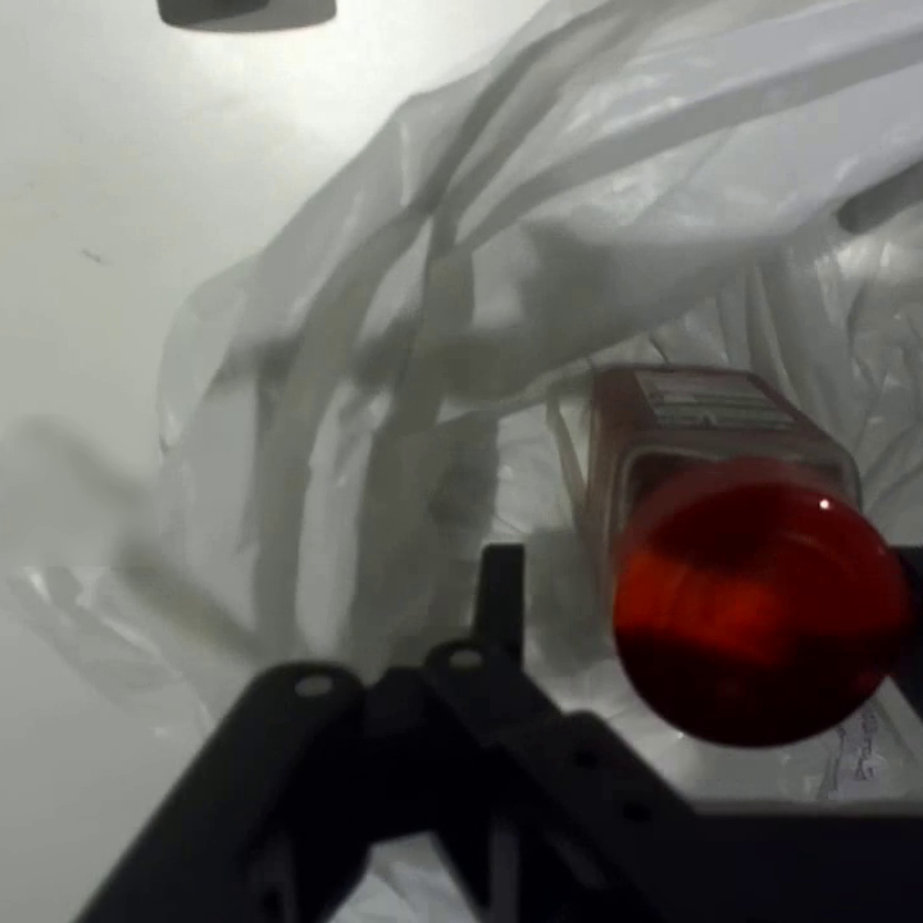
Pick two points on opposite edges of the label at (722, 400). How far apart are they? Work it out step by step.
Actual span ≈ 2.6 cm
Opposite edges: (647, 399), (775, 402)
Apparent span = √((775 - 647)² + (402 - 399)²) = 128 px
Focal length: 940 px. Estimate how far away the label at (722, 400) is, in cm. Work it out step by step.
Distance from the camera = focal length × actual span / apparent span = 940 × 2.6 / 128 = 19.1 cm
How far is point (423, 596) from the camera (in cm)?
24.2
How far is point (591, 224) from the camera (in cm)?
17.9
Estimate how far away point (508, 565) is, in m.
0.151
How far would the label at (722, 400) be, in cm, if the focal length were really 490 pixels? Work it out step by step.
Distance from the camera = focal length × actual span / apparent span = 490 × 2.6 / 128 = 10.0 cm
